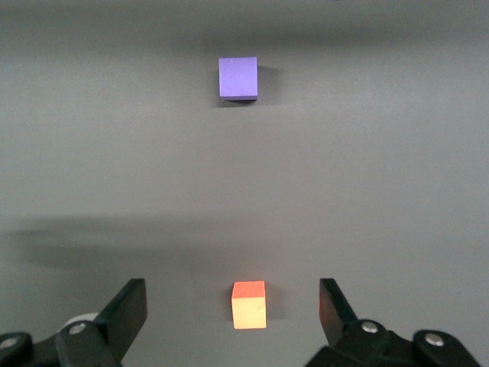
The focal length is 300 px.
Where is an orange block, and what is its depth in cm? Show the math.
Pixel: (248, 304)
Edge pixels: (231, 305), (266, 305)
Span in the image = 266 - 231 = 35 px
True span ≈ 6.4 cm
Distance = focal length · true span / span in the image = 300 · 6.4 / 35 = 54.9 cm
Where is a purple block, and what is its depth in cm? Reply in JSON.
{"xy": [238, 77], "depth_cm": 47.8}
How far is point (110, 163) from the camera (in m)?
0.568
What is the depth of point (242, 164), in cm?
55.6
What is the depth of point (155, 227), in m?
0.586
